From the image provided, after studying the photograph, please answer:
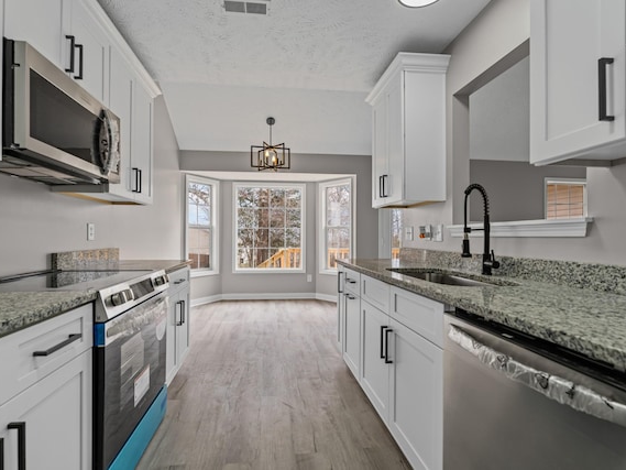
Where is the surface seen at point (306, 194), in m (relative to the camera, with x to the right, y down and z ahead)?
(-0.13, -0.72, 6.25)

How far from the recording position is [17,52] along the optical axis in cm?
125

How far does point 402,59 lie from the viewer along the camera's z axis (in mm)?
2614

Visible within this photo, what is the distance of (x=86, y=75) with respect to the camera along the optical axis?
6.37 feet

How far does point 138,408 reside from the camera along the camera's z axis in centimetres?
166

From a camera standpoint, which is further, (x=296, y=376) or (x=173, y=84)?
(x=173, y=84)

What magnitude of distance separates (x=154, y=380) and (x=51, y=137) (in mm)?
1317

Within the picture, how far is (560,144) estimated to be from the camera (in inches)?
47.9

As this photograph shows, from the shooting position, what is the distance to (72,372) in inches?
45.9

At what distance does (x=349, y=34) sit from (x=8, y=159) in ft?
7.07

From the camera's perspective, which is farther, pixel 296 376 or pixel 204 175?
pixel 204 175

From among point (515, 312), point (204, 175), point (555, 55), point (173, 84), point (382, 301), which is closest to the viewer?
point (515, 312)

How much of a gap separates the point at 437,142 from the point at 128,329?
2.38 m

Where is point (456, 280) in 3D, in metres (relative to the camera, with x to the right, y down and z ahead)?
(0.85, 0.27, 2.11)

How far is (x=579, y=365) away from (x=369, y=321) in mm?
1550

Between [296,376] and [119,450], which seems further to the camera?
[296,376]

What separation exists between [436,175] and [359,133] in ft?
9.53

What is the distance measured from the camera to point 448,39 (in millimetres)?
2576

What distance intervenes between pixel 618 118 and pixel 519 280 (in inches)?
36.2

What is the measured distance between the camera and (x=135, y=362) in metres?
1.63

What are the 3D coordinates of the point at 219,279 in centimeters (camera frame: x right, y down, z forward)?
(-163, 76, 604)

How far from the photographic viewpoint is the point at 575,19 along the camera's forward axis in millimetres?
1156

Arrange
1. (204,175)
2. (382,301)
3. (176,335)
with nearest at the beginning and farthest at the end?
(382,301)
(176,335)
(204,175)
